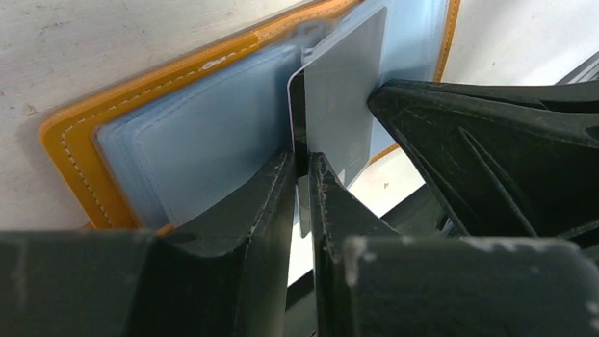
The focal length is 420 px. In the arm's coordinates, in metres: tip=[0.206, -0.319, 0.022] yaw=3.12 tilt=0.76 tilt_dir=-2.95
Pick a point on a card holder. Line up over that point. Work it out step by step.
Card holder: at (69, 129)
Where the gripper would land: (285, 145)
Error right in the picture: about -0.059 m
Error up in the picture: about 0.046 m
Picture right, in the arm's axes = (cos(yaw), sin(yaw)) = (cos(3.12), sin(3.12)) = (-1.000, 0.022)
Picture up, in the arm's axes = (-sin(yaw), cos(yaw)) = (-0.022, -1.000)
Move = error right * picture right + error up * picture up = -0.059 * (-1.000, 0.022) + 0.046 * (-0.022, -1.000) = (0.058, -0.047) m
Goal = tip + move = (0.206, -0.319) + (0.058, -0.047) = (0.264, -0.366) m
Length of the move = sqrt(0.058^2 + (-0.047)^2) = 0.075 m
Lined up to begin with (within 0.02 m)? 0.075 >= 0.02, so no
